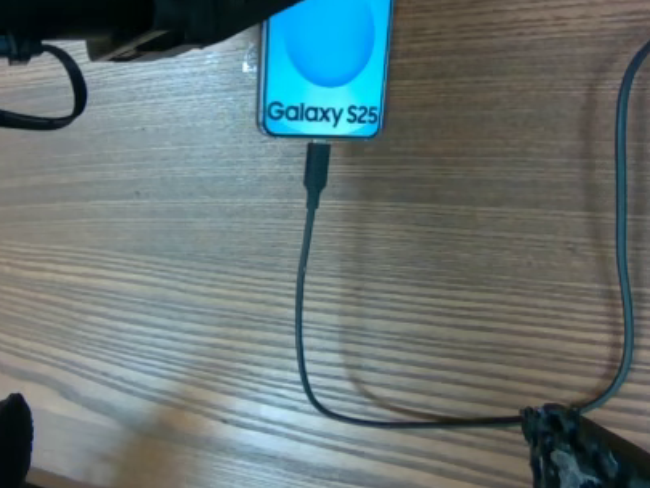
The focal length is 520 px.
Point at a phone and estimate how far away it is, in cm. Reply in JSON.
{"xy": [328, 36], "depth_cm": 25.3}
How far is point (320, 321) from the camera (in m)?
0.32
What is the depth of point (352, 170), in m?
0.29
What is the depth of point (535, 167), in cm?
25.6
